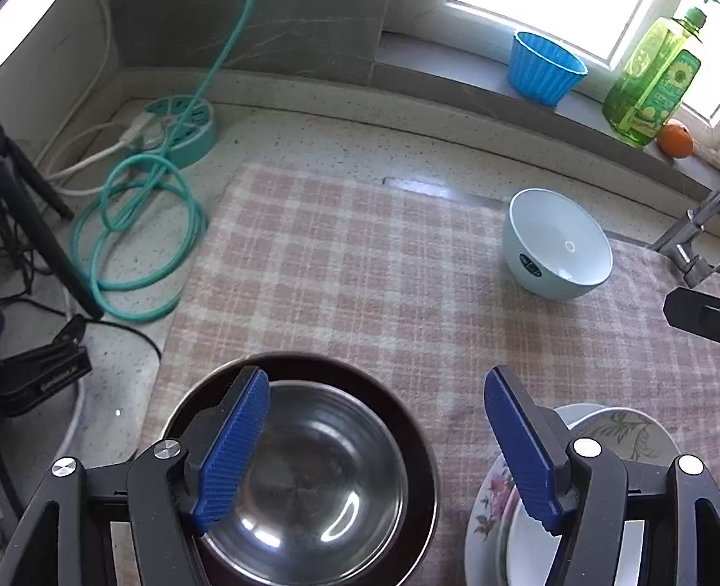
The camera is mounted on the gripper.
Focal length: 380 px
The range from the camera to the spot at pixel <521, 362> is 27.2 cm.
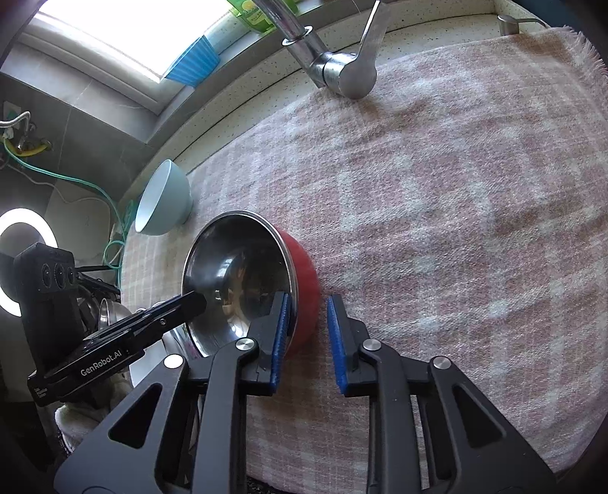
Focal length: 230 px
The range from the camera to the spot at pixel <225, 263> is 17.6 cm.
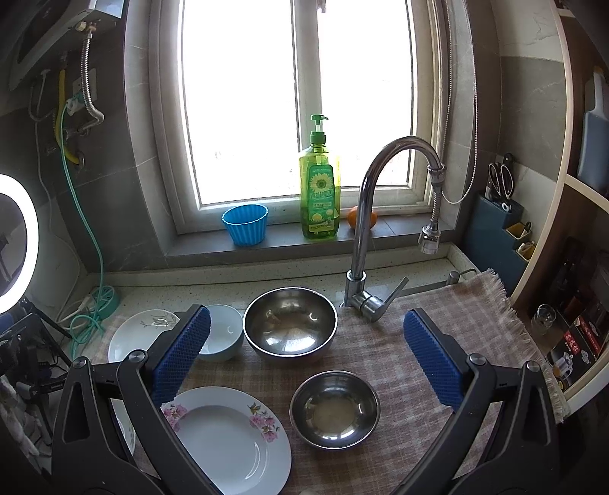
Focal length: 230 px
The range from the camera to the spot at pixel <461, 362> is 6.2 cm.
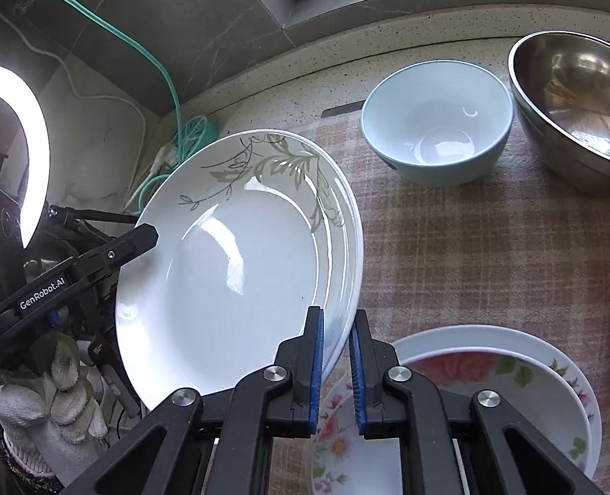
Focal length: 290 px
The range from the camera to the spot at pixel <139, 278> is 18.5 cm.
